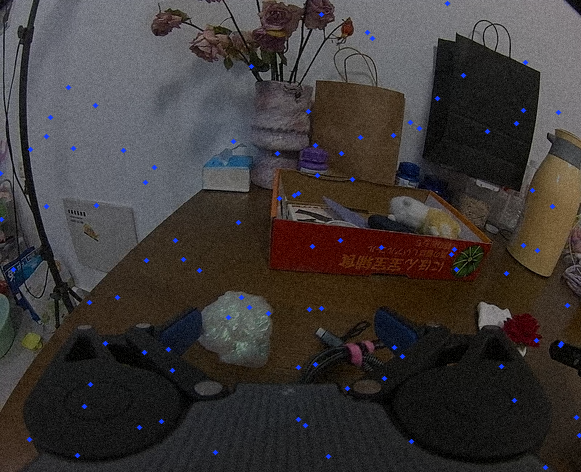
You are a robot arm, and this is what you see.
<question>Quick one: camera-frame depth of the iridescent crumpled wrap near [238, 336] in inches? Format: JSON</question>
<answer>{"answer_in": 7.4}</answer>
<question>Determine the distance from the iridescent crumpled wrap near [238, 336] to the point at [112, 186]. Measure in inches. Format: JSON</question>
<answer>{"answer_in": 33.5}</answer>
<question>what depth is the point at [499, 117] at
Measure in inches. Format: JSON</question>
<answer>{"answer_in": 16.7}</answer>
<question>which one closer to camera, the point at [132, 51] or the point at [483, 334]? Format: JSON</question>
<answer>{"answer": "point at [483, 334]"}</answer>
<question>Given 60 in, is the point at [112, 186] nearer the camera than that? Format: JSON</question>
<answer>{"answer": true}</answer>
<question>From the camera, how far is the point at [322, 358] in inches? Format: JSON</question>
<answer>{"answer_in": 8.2}</answer>
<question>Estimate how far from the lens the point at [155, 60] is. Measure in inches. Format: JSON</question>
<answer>{"answer_in": 22.1}</answer>
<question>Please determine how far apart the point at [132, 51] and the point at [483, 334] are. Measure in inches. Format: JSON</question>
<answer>{"answer_in": 36.3}</answer>
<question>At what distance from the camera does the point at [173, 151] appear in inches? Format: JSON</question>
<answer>{"answer_in": 27.3}</answer>
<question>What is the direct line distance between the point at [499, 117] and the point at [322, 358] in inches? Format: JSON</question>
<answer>{"answer_in": 24.6}</answer>
